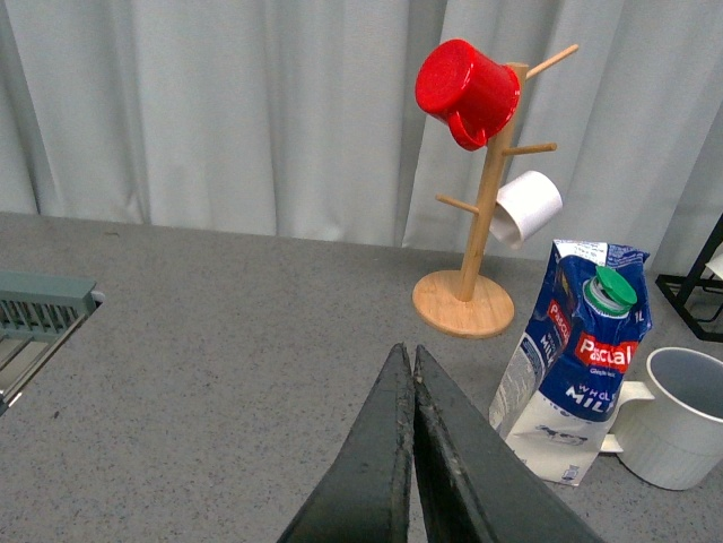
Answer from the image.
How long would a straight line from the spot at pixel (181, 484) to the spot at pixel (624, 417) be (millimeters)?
382 mm
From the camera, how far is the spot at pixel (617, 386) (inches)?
11.4 in
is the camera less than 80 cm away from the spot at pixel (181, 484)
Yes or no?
yes
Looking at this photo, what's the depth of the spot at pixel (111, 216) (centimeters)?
71.5 cm
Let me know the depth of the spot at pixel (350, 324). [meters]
0.545 m
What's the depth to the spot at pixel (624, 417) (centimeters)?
39.4 cm
